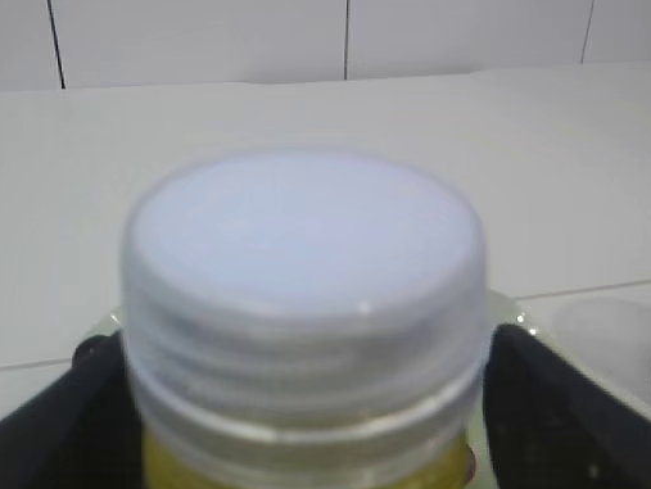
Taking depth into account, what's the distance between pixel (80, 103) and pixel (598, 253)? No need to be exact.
about 60 centimetres
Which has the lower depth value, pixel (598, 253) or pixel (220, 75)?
pixel (598, 253)
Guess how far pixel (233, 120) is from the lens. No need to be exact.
about 72 centimetres
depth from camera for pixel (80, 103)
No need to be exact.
about 76 centimetres
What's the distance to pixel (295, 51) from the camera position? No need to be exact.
about 87 centimetres
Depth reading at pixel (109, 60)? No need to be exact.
about 81 centimetres
